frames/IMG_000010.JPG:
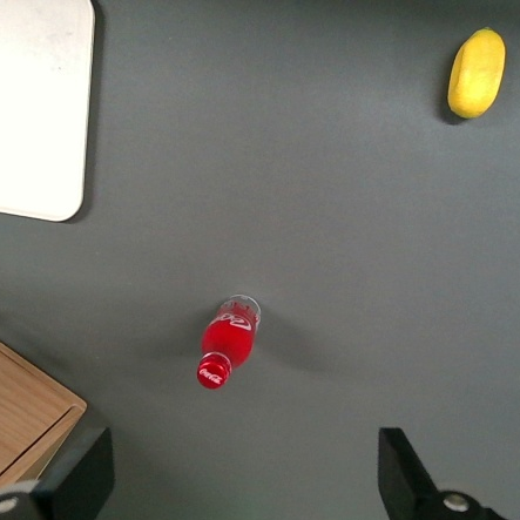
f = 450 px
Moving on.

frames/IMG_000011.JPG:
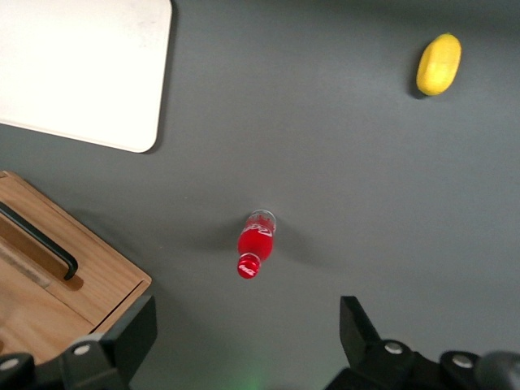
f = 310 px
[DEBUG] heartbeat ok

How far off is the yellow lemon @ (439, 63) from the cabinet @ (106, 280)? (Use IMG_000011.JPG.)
It's about 634 millimetres.
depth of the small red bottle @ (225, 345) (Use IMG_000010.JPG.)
The small red bottle @ (225, 345) sits about 440 millimetres away.
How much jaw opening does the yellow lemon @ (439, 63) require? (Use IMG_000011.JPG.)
56 millimetres or so.
